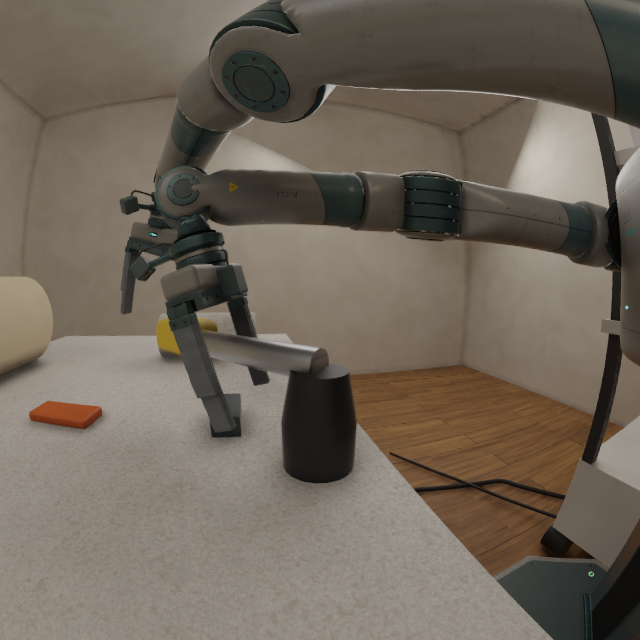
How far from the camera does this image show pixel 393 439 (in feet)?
5.926

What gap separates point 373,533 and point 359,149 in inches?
135.69

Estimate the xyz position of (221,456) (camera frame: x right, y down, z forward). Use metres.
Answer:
(-0.114, 0.158, 0.324)

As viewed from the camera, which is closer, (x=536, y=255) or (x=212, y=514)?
(x=212, y=514)

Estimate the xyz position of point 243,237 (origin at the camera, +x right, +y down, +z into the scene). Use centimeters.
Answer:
(-72.9, -78.7, 283.2)

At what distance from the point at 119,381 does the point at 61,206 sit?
3.183 metres

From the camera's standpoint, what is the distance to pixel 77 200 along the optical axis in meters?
2.357

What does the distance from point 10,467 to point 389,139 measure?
12.397 ft

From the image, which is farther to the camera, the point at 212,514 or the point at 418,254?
the point at 418,254

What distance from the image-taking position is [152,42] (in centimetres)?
154.3

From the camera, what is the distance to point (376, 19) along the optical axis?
0.113 metres

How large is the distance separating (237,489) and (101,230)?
3225 mm

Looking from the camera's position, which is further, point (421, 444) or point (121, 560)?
point (421, 444)

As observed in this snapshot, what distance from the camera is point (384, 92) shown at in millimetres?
2574

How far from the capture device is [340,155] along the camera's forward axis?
9.665 feet

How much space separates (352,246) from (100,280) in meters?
2.593

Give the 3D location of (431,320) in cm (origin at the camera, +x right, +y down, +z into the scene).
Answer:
(127.6, 0.6, 340.1)

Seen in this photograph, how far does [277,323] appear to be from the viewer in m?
3.003

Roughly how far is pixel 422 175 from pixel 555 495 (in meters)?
1.547

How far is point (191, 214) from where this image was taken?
12.58 inches

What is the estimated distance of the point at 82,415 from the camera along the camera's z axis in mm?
340

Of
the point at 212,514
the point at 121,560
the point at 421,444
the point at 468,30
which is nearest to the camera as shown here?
the point at 468,30

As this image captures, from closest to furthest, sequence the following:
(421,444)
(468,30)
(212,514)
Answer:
(468,30)
(212,514)
(421,444)
